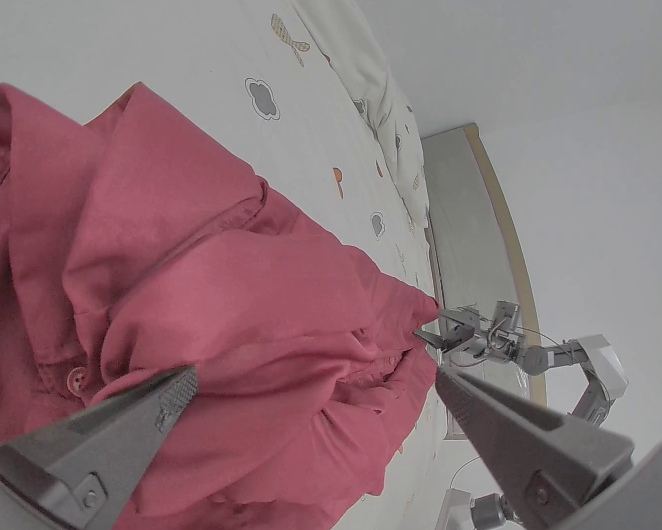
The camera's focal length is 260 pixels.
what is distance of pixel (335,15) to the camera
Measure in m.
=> about 0.361 m
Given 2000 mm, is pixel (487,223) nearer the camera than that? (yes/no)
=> yes
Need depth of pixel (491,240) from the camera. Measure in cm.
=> about 101.6 cm
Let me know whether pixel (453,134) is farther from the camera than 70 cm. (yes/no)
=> yes
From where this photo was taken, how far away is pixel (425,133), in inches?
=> about 50.9 in
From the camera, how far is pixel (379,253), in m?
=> about 0.418 m
